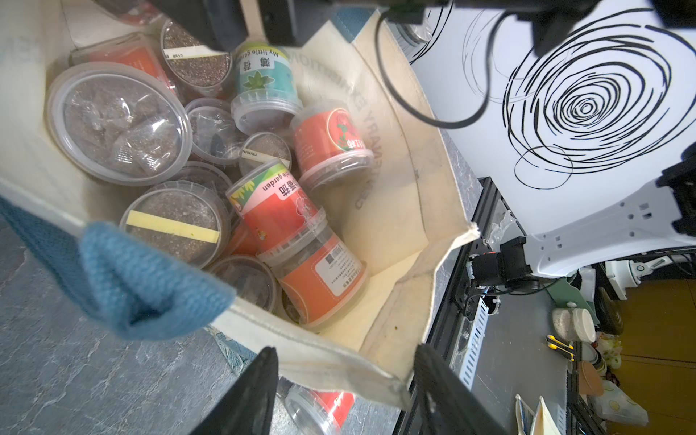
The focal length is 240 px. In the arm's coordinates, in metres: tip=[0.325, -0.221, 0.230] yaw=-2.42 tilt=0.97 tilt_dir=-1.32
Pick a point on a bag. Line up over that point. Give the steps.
Bag: at (397, 218)
Going straight down, the gripper lands at: (346, 357)
Offset right in the picture ≈ 0.098 m
Offset up in the picture ≈ 0.093 m
Picture right, in the arm's axes = (cos(yaw), sin(yaw)) = (cos(-2.42), sin(-2.42)) = (-0.751, -0.661)
Picture up, in the arm's axes = (-sin(yaw), cos(yaw)) = (0.661, -0.751)
Move = offset right * picture right + offset up * picture up = 0.098 * (-0.751, -0.661) + 0.093 * (0.661, -0.751) = (-0.012, -0.135) m
New position = tip + move = (0.325, -0.221) + (-0.012, -0.135) = (0.313, -0.356) m
Distance to move = sqrt((-0.012)^2 + (-0.135)^2) = 0.136 m
Lined up before moving (within 0.02 m)? 0.136 >= 0.02, so no
